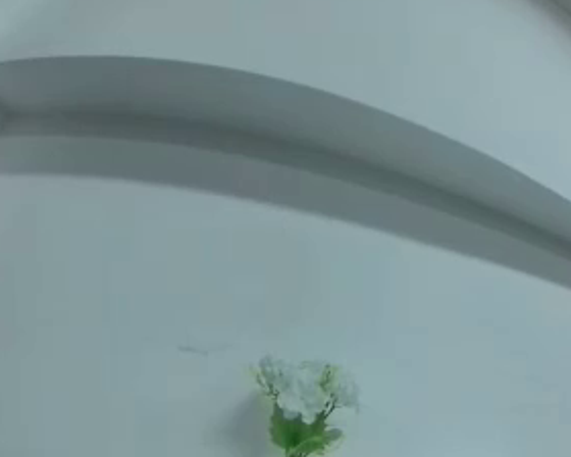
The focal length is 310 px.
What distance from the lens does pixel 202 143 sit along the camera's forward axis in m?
0.708

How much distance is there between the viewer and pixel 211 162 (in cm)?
69.1

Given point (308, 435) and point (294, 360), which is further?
point (294, 360)

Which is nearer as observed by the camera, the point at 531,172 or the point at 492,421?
the point at 492,421

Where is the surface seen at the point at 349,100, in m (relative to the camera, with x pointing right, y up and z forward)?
(0.107, 0.241, 0.583)

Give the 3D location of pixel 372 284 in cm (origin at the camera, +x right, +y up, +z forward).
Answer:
(17.1, -10.9, 60.1)

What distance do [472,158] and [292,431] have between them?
0.637 metres

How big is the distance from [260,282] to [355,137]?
0.355m

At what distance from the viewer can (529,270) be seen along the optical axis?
0.662 meters

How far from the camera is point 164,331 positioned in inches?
21.28

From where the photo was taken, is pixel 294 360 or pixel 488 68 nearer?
pixel 294 360

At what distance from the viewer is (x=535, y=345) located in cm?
57.2

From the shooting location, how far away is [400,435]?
0.473m

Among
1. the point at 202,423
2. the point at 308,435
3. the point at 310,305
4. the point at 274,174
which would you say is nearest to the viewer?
the point at 308,435

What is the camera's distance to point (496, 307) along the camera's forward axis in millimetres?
605

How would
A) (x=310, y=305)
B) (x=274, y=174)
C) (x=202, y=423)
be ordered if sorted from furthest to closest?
1. (x=274, y=174)
2. (x=310, y=305)
3. (x=202, y=423)

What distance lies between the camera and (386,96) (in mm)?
595

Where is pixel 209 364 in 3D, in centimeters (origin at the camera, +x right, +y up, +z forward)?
(-14.3, -22.4, 51.9)

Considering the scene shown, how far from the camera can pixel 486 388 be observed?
52.1 cm

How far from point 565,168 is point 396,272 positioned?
0.563 m

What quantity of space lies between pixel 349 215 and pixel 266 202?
0.173m

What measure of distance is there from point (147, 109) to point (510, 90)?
2.832 feet

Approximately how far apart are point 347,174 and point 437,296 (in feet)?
1.118
